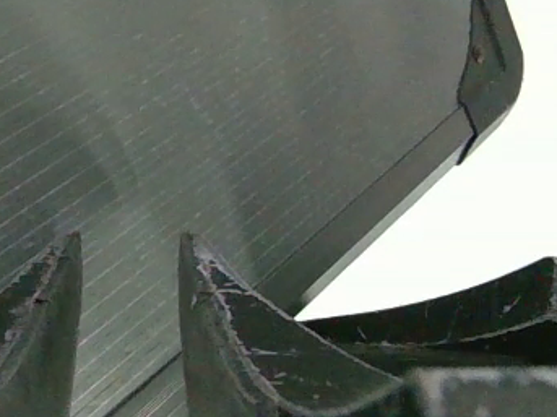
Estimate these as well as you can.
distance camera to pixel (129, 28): 6 in
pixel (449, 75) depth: 9 in
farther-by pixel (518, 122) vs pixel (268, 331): 14 in
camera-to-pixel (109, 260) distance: 6 in
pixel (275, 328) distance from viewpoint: 4 in
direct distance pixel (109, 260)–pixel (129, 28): 2 in
